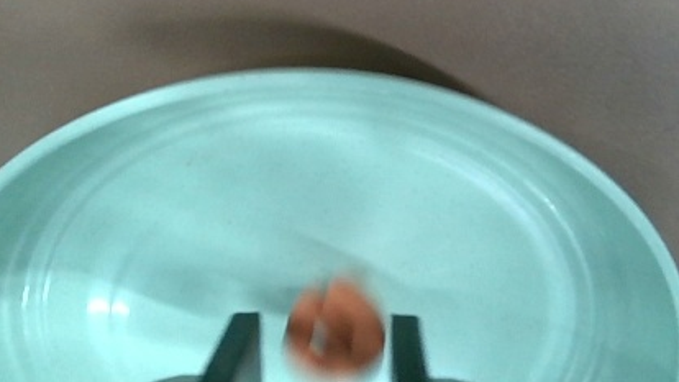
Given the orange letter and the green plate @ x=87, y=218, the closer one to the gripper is the orange letter.
